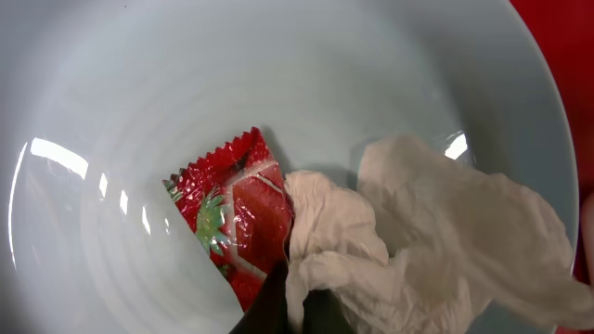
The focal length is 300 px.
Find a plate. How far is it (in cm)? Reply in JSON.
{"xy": [141, 79], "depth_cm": 9.3}
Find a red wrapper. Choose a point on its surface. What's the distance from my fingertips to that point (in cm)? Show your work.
Where the fingertips would meet: pixel (294, 274), depth ~ 9.5 cm
Red wrapper: pixel (232, 199), depth ~ 9.1 cm
Forward = object depth - fingertip depth = 9.1 - 9.5 = -0.4 cm
Right of the fingertips ~ -1.9 cm
Down from the fingertips ~ -2.4 cm
Total distance = sqrt(forward**2 + right**2 + down**2) = sqrt((-0.4)**2 + (-1.9)**2 + (-2.4)**2) = 3.1 cm
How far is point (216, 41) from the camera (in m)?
0.095
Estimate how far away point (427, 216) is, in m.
0.100
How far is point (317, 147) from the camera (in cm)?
10.1
